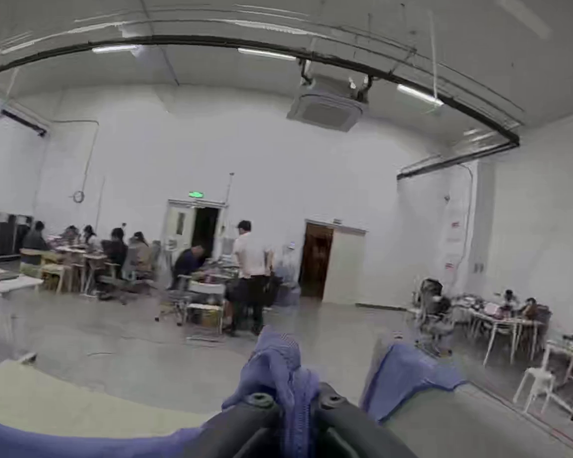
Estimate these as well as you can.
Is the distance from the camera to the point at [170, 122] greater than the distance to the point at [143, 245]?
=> Yes.
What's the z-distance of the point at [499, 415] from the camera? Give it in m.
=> It's 0.45 meters away.
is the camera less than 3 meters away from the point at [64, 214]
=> No.
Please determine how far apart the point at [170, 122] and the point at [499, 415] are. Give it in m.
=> My estimate is 8.18 meters.
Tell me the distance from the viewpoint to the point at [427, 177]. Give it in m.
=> It's 7.74 meters away.
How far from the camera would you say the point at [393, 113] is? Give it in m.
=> Estimated at 7.05 meters.
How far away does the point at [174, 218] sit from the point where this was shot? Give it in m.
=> Approximately 6.85 meters.
